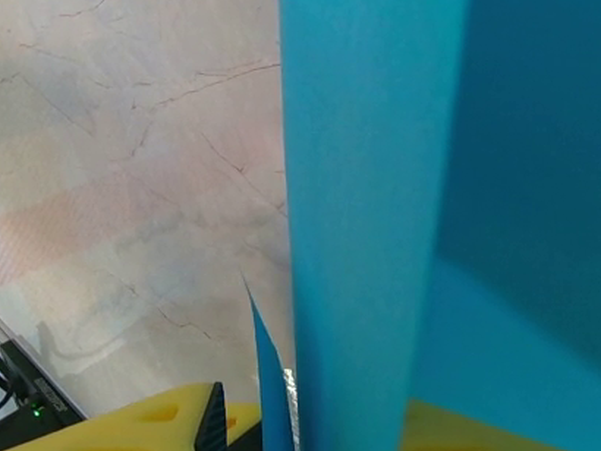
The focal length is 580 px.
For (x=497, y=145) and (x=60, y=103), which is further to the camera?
(x=60, y=103)

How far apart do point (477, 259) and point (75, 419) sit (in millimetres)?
388

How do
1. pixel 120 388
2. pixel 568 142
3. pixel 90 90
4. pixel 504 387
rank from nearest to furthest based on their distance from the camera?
1. pixel 568 142
2. pixel 504 387
3. pixel 90 90
4. pixel 120 388

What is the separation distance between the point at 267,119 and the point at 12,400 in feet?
1.62

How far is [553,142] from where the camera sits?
83 mm

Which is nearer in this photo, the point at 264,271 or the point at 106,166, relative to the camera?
the point at 264,271

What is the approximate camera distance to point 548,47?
78 mm

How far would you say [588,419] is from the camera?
0.10 metres

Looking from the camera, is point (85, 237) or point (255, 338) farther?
point (85, 237)

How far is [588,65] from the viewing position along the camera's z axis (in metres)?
0.08

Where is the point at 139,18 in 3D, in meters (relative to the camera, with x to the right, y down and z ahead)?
(-0.044, -0.057, 0.152)

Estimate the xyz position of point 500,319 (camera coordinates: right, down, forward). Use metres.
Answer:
(0.034, 0.016, 0.101)

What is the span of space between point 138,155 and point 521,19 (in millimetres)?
134

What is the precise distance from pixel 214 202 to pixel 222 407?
0.08 meters

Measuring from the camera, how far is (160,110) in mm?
164

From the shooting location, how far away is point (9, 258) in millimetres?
370

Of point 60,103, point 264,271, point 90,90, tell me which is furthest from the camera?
point 60,103

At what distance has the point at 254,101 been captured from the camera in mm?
133

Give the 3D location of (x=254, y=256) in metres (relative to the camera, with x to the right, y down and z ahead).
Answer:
(-0.013, 0.009, 0.160)

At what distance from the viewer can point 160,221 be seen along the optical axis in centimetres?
19.3

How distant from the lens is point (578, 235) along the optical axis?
0.286 ft

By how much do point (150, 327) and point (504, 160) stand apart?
0.18 metres

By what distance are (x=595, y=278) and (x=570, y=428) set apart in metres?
0.03
